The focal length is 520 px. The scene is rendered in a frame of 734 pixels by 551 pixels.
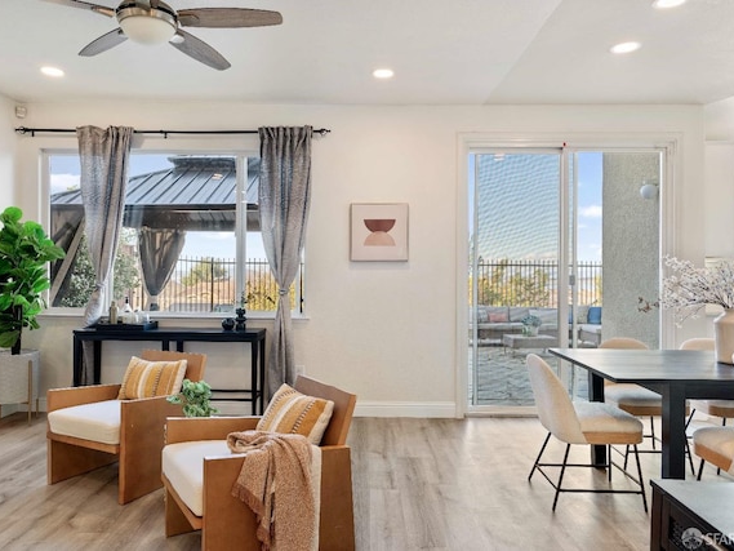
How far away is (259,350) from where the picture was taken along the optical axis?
4575 millimetres

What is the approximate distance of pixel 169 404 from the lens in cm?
296

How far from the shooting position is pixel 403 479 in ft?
10.4

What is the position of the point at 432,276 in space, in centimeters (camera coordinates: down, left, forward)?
(1, -58, 469)

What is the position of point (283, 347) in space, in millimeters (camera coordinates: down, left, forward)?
(619, 719, 4474)

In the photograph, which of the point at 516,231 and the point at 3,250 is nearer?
the point at 3,250

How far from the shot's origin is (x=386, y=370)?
184 inches

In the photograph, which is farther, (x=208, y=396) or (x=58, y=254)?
(x=58, y=254)

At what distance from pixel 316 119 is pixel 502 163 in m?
1.74

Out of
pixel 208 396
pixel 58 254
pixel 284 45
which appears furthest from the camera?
pixel 58 254

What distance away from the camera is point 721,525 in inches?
33.3

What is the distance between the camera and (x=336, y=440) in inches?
87.6

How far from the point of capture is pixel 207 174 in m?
4.81

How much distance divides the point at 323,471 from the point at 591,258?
3.56 meters

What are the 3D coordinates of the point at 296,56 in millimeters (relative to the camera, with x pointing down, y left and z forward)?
(-1536, 498, 3664)

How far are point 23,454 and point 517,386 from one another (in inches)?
155

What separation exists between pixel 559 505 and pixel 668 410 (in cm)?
81

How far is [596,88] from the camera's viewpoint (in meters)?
4.32

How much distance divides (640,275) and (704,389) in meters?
2.60

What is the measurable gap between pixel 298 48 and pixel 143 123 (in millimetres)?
1931

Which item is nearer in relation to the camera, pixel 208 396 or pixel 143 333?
pixel 208 396

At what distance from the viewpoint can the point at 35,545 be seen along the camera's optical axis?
2.32 metres

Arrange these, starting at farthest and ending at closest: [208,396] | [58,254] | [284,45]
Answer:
[58,254] > [284,45] > [208,396]
